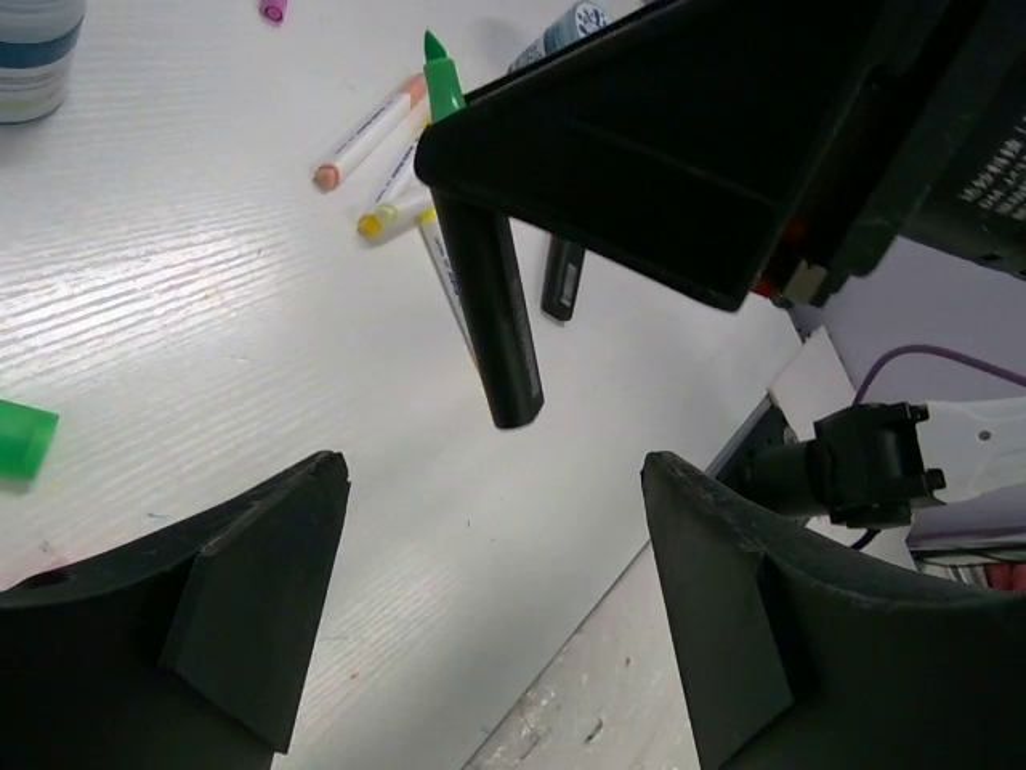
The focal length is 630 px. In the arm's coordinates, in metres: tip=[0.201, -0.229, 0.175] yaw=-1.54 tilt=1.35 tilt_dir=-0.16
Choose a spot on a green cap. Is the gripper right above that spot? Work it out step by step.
Green cap: pixel (26, 429)
Where the gripper would land: (255, 547)
Gap right in the picture ≈ -0.089 m
Gap up in the picture ≈ 0.031 m
Picture right, in the arm's axes = (cos(yaw), sin(yaw)) = (cos(-1.54), sin(-1.54)) = (0.031, -1.000)
Picture up, in the arm's axes = (-sin(yaw), cos(yaw)) = (1.000, 0.031)
Move = gap right × picture right + gap up × picture up = -0.089 × (0.031, -1.000) + 0.031 × (1.000, 0.031) = (0.028, 0.090) m
Target = tip + move = (0.201, -0.229) + (0.028, 0.090) = (0.229, -0.139) m
Length of the move = √(0.028² + 0.090²) = 0.094 m
Lined up (within 0.02 m)? 0.094 ≥ 0.02, so no
